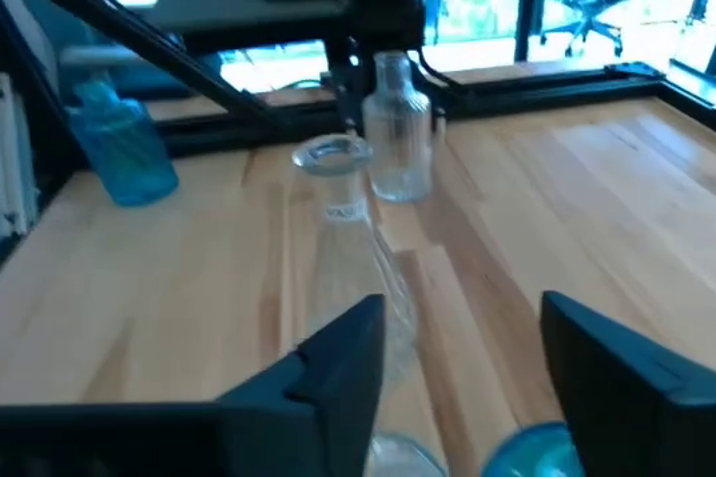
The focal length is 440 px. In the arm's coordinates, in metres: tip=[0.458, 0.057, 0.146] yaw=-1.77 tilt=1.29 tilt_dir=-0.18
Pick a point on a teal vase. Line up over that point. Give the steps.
Teal vase: at (536, 454)
Going straight down, the gripper lands: below the image
Gap right in the image ~ 0.025 m
Gap up in the image ~ -0.002 m
Image right, in the arm's axes = (cos(yaw), sin(yaw)) = (cos(-1.77), sin(-1.77)) = (-0.198, -0.980)
Image up, in the arm's axes = (-sin(yaw), cos(yaw)) = (0.980, -0.198)
Move = gap right * image right + gap up * image up = 0.025 * (-0.198, -0.980) + (-0.002) * (0.980, -0.198) = (-0.007, -0.024) m
New position = tip + move = (0.458, 0.057) + (-0.007, -0.024) = (0.451, 0.033) m
Distance to move = sqrt((-0.007)**2 + (-0.024)**2) = 0.025 m
Lined up before moving (within 0.02 m)? 0.025 >= 0.02, so no
